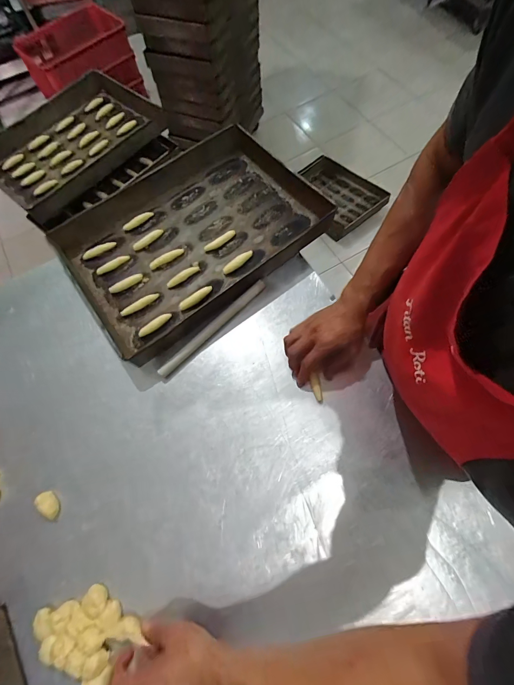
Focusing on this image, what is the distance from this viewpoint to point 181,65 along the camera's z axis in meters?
1.392

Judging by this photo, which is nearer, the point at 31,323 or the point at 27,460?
the point at 27,460

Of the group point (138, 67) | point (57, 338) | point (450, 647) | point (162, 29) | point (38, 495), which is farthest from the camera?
point (138, 67)

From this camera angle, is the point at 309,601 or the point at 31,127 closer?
the point at 309,601

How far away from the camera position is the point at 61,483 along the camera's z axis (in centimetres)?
53.9

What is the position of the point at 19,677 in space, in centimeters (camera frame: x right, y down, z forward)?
(-32.5, 45.9, 42.7)

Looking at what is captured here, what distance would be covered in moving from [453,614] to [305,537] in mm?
213

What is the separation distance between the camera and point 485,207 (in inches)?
8.73

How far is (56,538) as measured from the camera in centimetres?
50.6

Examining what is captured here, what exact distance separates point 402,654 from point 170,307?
1.958 feet

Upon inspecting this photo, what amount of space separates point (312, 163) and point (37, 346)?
1.772m

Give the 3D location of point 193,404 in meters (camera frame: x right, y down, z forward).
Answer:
(-0.116, 0.114, 0.572)

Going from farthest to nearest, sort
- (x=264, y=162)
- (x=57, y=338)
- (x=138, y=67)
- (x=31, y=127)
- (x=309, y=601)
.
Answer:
(x=138, y=67) → (x=31, y=127) → (x=264, y=162) → (x=57, y=338) → (x=309, y=601)

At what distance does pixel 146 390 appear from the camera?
1.908 ft

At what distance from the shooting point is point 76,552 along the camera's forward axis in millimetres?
497

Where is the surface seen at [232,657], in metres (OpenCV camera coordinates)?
(-0.028, 0.354, 0.350)

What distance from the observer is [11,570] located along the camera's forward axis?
0.497 m

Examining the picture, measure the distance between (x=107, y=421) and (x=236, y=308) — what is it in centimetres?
32.1

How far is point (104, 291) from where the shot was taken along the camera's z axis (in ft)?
2.160

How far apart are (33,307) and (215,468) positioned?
20.47 inches

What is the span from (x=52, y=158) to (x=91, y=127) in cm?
15.8

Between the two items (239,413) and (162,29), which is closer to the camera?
(239,413)

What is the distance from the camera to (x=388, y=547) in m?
0.471
